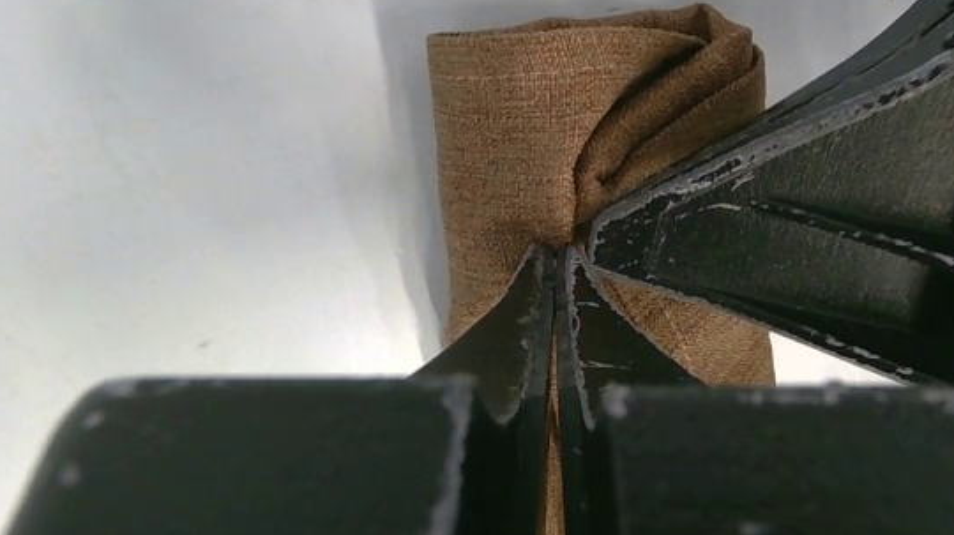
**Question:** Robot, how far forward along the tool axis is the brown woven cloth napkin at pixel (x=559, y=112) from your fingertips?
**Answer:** 1.7cm.

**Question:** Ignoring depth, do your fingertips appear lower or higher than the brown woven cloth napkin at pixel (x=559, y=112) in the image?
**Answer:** Lower.

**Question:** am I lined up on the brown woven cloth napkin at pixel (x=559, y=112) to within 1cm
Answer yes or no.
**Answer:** No.

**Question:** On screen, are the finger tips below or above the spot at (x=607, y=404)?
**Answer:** Above.

